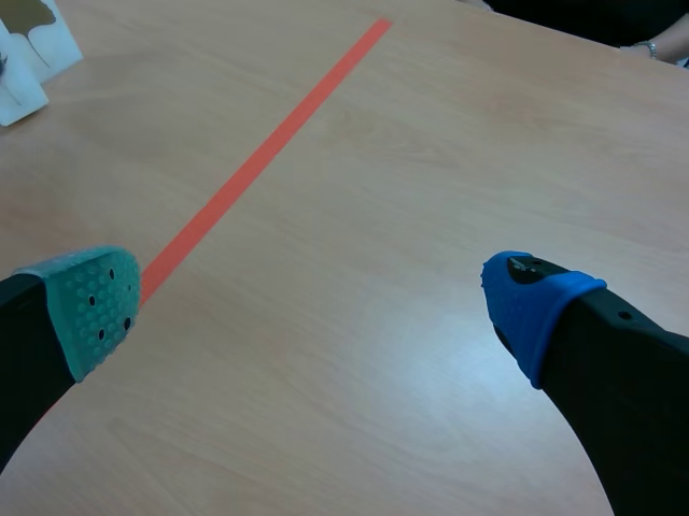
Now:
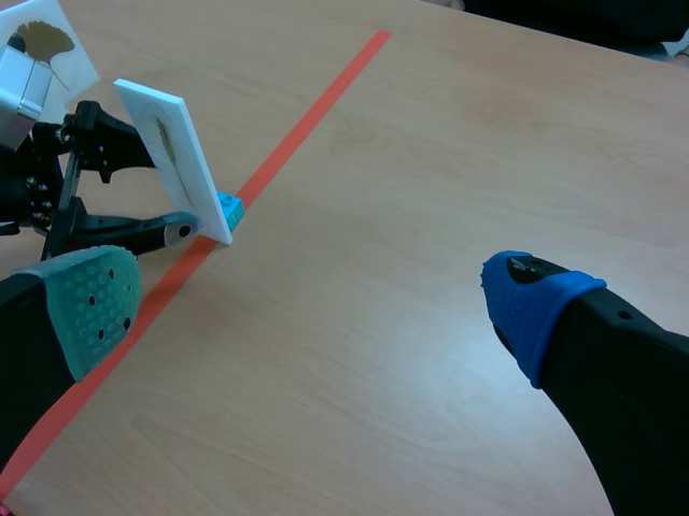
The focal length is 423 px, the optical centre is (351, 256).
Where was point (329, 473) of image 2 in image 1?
[319, 484]
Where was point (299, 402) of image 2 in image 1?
[288, 406]
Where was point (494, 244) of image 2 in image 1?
[493, 243]
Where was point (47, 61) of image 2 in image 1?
[25, 34]
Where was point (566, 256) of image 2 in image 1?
[570, 258]
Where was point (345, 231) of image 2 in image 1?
[340, 226]
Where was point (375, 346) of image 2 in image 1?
[370, 348]
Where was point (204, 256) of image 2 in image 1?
[189, 248]
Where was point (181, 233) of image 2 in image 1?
moved
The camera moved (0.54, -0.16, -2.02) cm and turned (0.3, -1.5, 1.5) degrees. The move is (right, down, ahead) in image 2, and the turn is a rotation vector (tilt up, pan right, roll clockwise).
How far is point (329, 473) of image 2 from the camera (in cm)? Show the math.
Same point in image 1: (319, 484)
Lens distortion: small
Corrected for the turn = (319, 484) rotated by (-0.3, 1.5, -1.5) degrees = (336, 487)
Disparity in y = 487 - 473 = 14 px
Pixels from centre = 487 - 256 = 231 px
Depth = (focal length × move down - pixels from centre × move ahead) / disparity = (423 × (-0.16) - 231 × (-2.02)) / 14 = (-67.68 - (-466.62)) / 14 = 398.94 / 14 = 28.5 cm
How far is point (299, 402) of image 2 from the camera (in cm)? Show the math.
Same point in image 1: (288, 406)
Lens distortion: small
Corrected for the turn = (288, 406) rotated by (-0.3, 1.5, -1.5) degrees = (303, 409)
Disparity in y = 409 - 402 = 7 px, too small to triangulate
Depth by eye ≈ 30.9 cm
